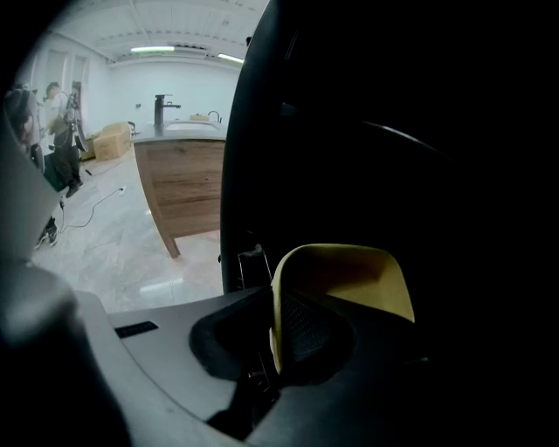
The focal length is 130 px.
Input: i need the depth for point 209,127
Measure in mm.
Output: 735
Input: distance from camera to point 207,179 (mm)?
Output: 570
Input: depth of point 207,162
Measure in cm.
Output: 52
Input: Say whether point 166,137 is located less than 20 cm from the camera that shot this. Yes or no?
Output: no
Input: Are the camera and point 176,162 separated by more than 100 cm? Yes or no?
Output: no
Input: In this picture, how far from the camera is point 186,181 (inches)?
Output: 20
